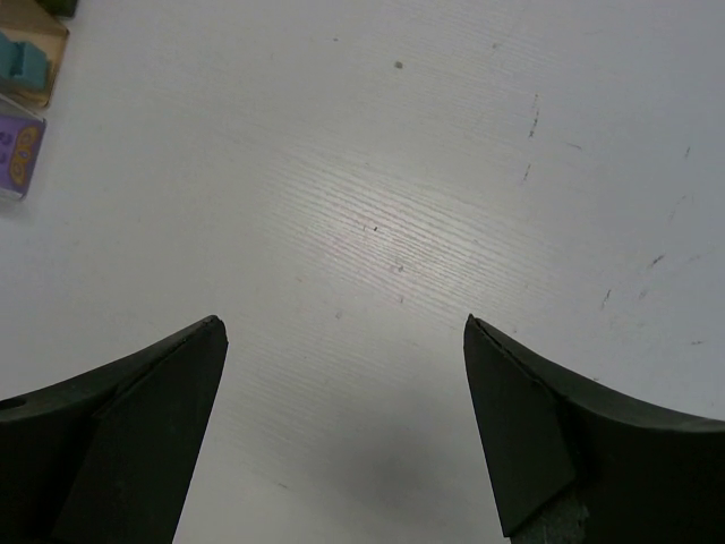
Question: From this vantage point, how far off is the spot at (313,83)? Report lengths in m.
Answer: About 0.347 m.

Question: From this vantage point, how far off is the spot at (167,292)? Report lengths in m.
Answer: Around 0.345 m.

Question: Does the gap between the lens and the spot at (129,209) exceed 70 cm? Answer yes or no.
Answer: no

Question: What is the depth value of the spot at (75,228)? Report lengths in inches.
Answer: Depth: 14.2 in.

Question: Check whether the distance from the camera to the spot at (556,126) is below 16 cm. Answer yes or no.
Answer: no

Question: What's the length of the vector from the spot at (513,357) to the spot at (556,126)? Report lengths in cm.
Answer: Best guess: 27.0 cm.

